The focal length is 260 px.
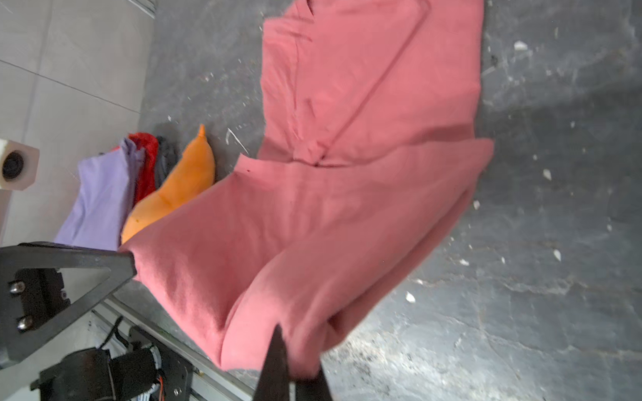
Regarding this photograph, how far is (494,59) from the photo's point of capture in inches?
9.46

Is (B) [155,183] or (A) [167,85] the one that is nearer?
(B) [155,183]

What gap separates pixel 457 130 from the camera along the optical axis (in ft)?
0.781

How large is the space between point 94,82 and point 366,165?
27.68 inches

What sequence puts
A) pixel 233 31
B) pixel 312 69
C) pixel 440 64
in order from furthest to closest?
pixel 233 31
pixel 312 69
pixel 440 64

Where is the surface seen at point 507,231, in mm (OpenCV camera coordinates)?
(147, 22, 225)

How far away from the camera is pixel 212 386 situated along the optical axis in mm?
361

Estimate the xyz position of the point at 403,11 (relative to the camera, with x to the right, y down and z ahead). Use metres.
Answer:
(0.082, -0.180, 0.266)

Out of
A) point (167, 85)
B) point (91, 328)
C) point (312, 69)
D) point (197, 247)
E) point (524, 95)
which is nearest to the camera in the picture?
point (197, 247)

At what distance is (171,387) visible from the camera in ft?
1.283

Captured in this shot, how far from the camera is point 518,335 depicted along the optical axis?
21.7 cm

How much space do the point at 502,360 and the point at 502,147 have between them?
157mm

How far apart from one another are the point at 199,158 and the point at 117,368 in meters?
0.316

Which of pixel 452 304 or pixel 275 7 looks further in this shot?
pixel 275 7

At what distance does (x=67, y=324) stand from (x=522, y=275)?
32.6 cm

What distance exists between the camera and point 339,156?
11.12 inches

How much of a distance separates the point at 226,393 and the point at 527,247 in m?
0.378

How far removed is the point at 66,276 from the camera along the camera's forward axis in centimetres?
16.6

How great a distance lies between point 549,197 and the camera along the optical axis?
21.5 centimetres

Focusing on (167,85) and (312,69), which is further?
(167,85)

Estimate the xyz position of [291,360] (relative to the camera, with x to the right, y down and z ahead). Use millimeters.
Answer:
(-9, 43, 75)

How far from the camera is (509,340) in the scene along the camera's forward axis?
21.9cm

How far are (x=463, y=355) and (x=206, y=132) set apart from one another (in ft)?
1.454
